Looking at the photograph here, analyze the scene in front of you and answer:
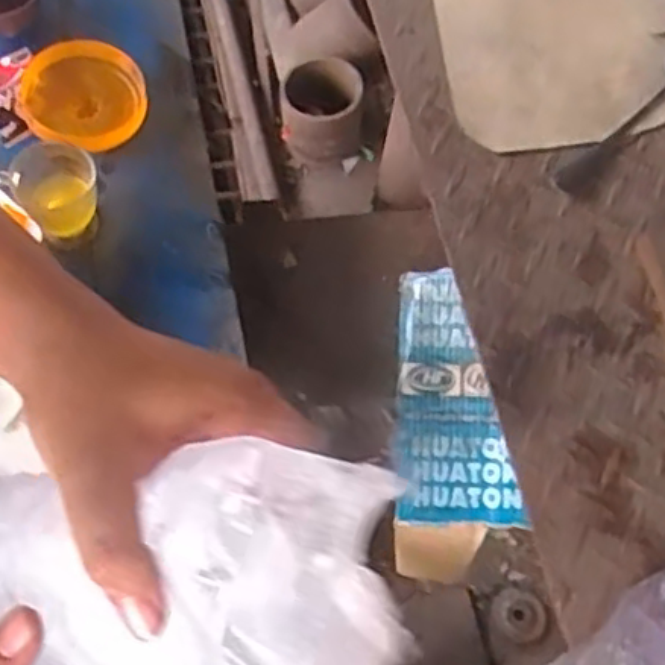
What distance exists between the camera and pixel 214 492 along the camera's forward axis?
0.299 meters

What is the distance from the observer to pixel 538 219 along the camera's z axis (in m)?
0.551

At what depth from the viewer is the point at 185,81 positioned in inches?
39.10

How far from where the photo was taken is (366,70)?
1.535 m

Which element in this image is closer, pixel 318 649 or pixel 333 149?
pixel 318 649

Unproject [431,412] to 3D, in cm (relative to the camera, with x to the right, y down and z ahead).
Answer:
(10.7, 8.4, 96.9)

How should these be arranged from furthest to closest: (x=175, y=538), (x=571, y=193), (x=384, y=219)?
(x=384, y=219), (x=571, y=193), (x=175, y=538)

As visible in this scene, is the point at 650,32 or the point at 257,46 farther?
the point at 257,46

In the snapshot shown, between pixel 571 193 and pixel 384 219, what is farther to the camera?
pixel 384 219

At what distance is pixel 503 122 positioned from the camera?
1.872 ft

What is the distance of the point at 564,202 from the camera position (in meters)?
0.554

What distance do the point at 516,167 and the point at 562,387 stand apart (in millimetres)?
146

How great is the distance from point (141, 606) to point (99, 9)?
0.856 m

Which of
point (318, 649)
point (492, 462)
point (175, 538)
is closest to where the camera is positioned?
point (318, 649)

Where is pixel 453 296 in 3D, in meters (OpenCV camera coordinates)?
(0.133, -0.040, 0.979)

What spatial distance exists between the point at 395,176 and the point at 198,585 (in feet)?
2.581

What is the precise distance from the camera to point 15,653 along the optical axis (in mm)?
337

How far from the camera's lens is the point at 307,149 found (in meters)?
1.553

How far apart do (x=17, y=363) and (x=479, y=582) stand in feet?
3.471

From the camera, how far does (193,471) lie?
305mm

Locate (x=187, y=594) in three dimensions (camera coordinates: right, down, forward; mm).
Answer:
(-49, 87, 305)

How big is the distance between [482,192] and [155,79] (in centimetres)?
56.1

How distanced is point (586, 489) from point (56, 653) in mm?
291
